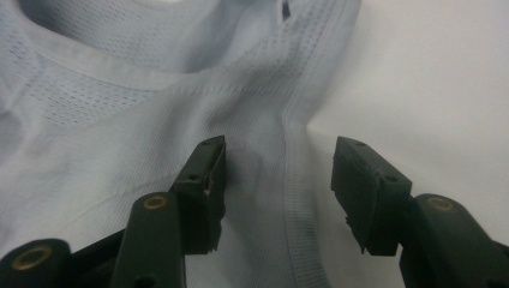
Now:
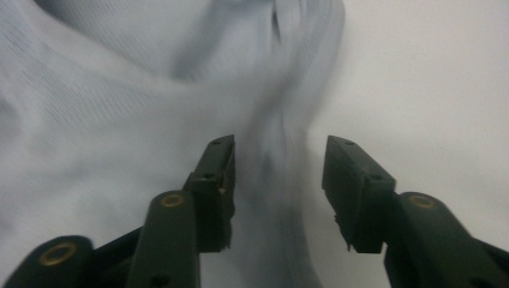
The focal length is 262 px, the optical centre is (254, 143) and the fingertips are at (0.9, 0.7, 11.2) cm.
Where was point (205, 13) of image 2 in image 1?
[215, 11]
